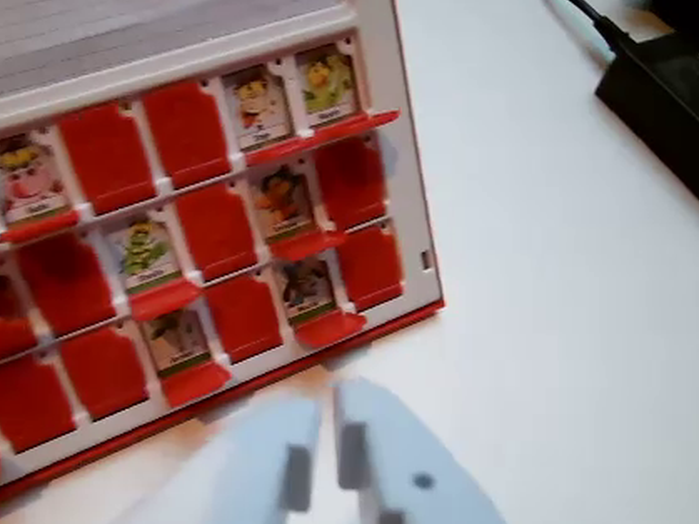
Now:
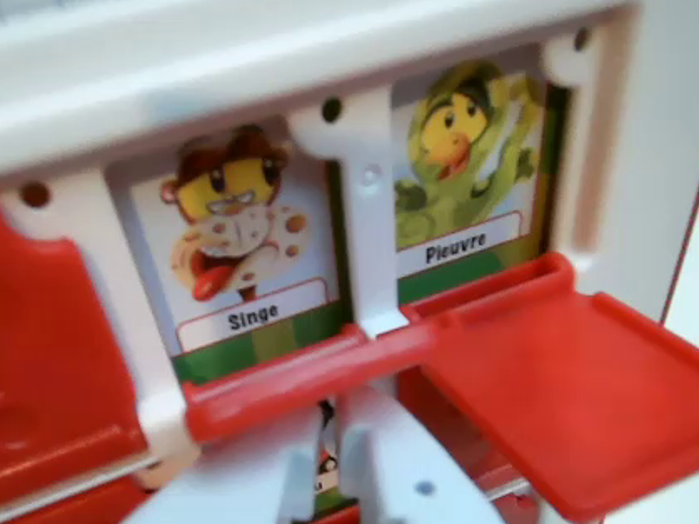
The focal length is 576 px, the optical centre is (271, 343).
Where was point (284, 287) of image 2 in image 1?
[271, 125]
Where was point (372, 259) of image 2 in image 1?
[297, 111]
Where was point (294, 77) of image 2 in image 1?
[265, 49]
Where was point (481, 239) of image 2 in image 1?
[338, 112]
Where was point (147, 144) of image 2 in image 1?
[230, 68]
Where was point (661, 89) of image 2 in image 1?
[375, 52]
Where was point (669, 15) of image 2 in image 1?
[369, 30]
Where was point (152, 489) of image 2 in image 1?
[233, 197]
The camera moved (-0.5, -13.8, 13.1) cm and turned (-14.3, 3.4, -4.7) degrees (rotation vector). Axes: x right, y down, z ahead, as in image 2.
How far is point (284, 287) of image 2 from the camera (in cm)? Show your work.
Same point in image 1: (271, 125)
Lens distortion: small
Without the rotation = (271, 125) rotated by (14.3, -3.4, 4.7) degrees = (261, -62)
Shift in y = -62 − 287 = -349 px
Pixels from centre = -62 − 343 = -405 px
Depth = (focal length × move down − pixels from centre × move ahead) / shift = (576 × (-13.8) − (-405) × 13.1) / (-349) = (-7948.8 − (-5305.5)) / (-349) = -2643.3 / (-349) = 7.6 cm
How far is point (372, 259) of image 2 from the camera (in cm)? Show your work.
Same point in image 1: (297, 111)
Lens distortion: small
Without the rotation = (297, 111) rotated by (14.3, -3.4, 4.7) degrees = (292, -76)
Shift in y = -76 − 259 = -335 px
Pixels from centre = -76 − 343 = -419 px
Depth = (focal length × move down − pixels from centre × move ahead) / shift = (576 × (-13.8) − (-419) × 13.1) / (-335) = (-7948.8 − (-5488.9)) / (-335) = -2459.9 / (-335) = 7.3 cm
